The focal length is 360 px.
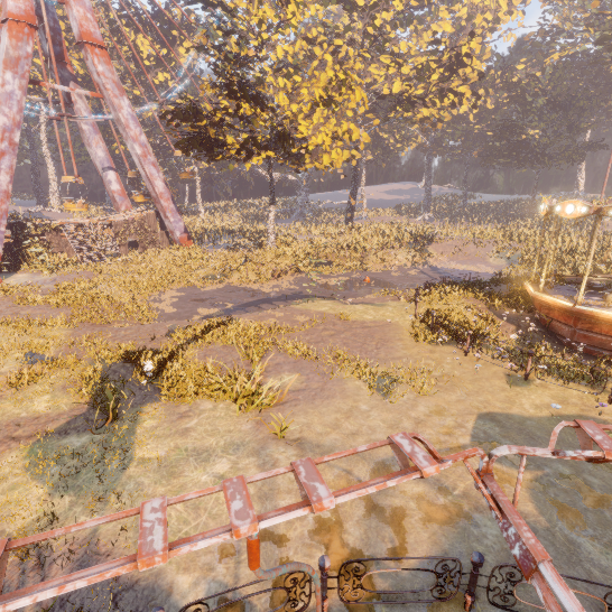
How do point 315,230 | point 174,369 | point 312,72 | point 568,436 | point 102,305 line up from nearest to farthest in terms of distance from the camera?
point 568,436 < point 174,369 < point 102,305 < point 312,72 < point 315,230

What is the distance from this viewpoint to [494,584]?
16.8 ft

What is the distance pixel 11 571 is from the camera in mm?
5166

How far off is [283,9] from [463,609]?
2874cm

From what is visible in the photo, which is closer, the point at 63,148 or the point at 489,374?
the point at 489,374

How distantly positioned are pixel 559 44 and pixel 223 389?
7781 cm

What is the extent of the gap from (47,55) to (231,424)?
35.8m

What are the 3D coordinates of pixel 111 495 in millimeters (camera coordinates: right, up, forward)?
(-3504, -3429, 6406)

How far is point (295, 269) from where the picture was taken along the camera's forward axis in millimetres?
28438

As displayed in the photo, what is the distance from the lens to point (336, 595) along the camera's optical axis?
4.99 meters

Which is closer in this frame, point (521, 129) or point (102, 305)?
point (102, 305)

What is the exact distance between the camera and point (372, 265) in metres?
31.3

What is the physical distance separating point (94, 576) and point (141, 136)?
33.9 m

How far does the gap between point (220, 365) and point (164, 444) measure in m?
3.86

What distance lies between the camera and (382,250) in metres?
32.4

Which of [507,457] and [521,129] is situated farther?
[521,129]

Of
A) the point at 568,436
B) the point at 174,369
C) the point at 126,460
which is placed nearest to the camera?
the point at 126,460

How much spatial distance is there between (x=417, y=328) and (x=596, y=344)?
6529mm

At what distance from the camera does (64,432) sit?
8282 millimetres

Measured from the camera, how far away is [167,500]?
53.9 inches

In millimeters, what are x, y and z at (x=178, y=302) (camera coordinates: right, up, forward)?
(-7167, 198, 20258)

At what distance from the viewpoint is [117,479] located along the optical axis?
6.82m

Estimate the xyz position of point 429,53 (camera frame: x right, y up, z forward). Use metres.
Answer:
(11.88, 24.20, 34.90)
